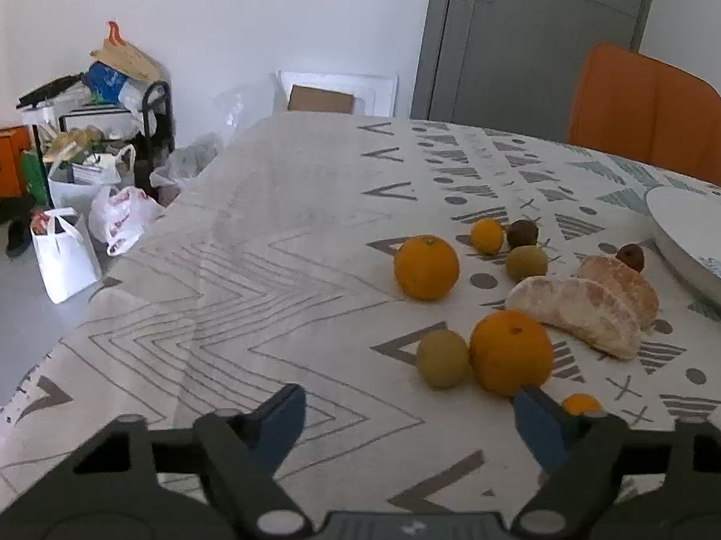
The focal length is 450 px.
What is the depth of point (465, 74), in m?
1.597
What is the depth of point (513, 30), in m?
1.495
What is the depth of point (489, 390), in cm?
21.1
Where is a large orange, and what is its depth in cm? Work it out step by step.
Location: (512, 352)
Endpoints: (471, 365), (548, 337)
Size in pixels = sqrt((548 - 471)^2 + (365 - 337)^2) = 82 px
Real size: about 3.9 cm
Depth = focal length * real size / size in pixels = 450 * 3.9 / 82 = 21.4 cm
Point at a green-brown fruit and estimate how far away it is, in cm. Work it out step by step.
Location: (442, 349)
Endpoints: (442, 329), (442, 388)
Size in pixels = 388 - 329 = 59 px
Real size: about 2.8 cm
Depth = focal length * real size / size in pixels = 450 * 2.8 / 59 = 21.4 cm
